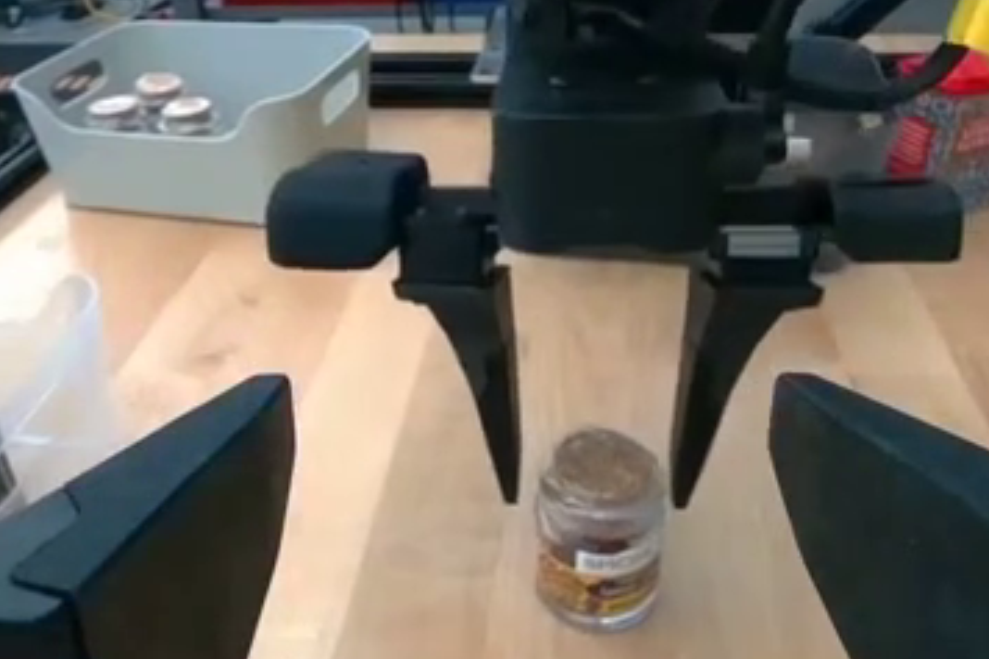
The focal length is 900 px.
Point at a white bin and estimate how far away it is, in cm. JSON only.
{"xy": [229, 57], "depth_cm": 61.6}
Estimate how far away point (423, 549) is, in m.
0.320
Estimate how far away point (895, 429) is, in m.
0.086
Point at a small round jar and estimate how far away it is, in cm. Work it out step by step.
Position in the image: (598, 499)
Opposite edges: (600, 429), (600, 629)
Apparent size = 629 - 429 = 200 px
Actual size: about 6.3 cm
Depth = focal length * actual size / apparent size = 900 * 6.3 / 200 = 28.4 cm
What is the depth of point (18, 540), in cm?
6.7
